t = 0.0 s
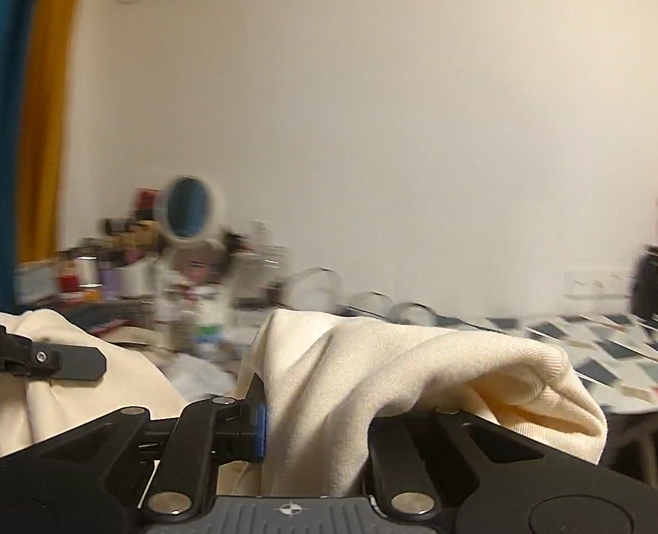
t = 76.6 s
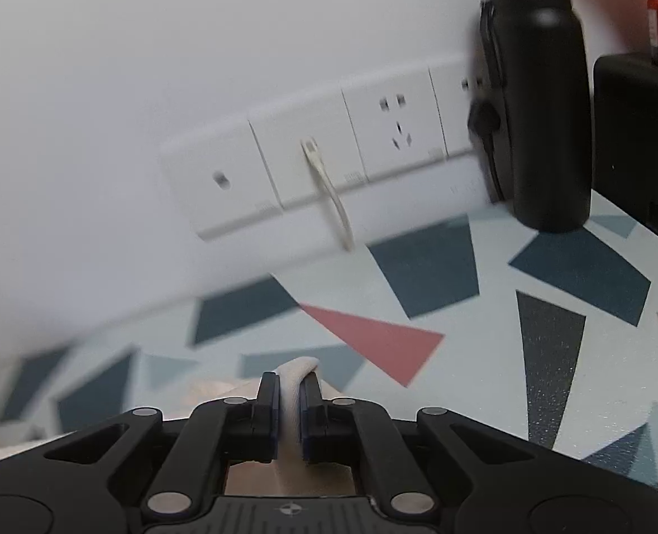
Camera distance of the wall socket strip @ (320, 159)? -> 36.2 cm
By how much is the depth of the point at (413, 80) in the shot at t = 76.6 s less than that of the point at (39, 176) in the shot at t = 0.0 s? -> 62.7 cm
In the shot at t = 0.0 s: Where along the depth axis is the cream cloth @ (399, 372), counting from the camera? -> 8.4 cm
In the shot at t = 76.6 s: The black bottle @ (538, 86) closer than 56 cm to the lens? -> yes
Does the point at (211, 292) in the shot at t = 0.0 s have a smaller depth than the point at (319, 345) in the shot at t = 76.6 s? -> no
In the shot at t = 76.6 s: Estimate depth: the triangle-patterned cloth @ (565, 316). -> 27.1 cm
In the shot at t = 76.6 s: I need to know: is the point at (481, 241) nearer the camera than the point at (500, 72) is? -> no
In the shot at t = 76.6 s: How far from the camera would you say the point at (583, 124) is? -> 29.3 cm
